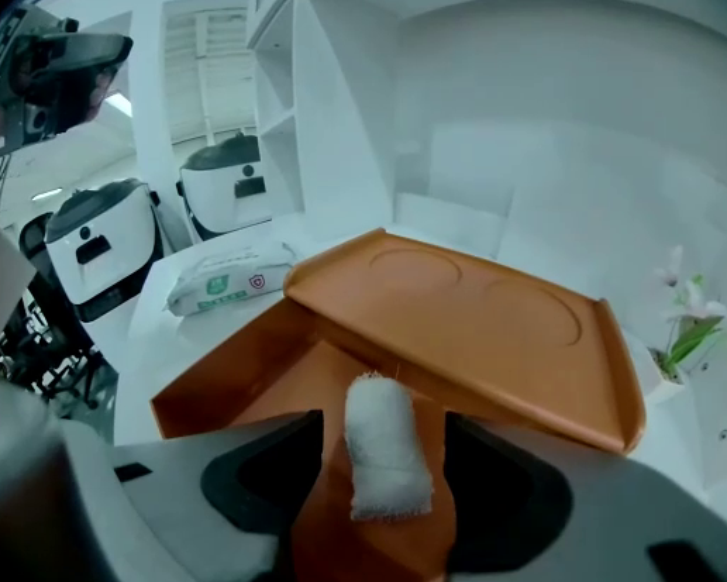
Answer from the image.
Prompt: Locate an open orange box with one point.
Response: x=233, y=362

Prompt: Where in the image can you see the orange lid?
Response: x=485, y=314

